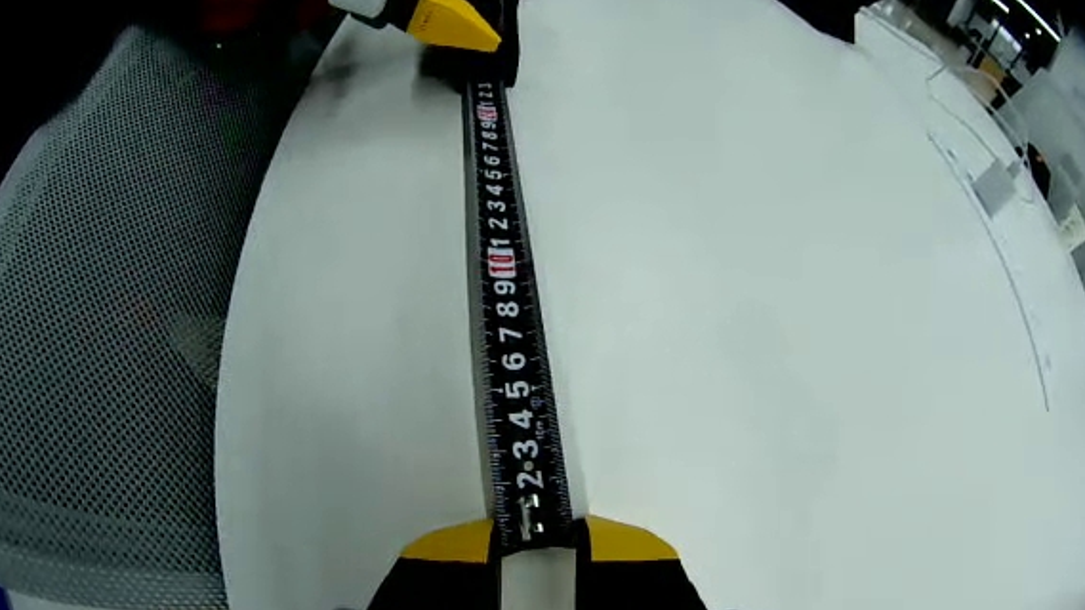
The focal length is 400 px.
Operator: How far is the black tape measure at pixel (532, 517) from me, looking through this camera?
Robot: Roughly 0.105 m
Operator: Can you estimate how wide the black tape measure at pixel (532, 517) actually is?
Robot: Roughly 0.020 m
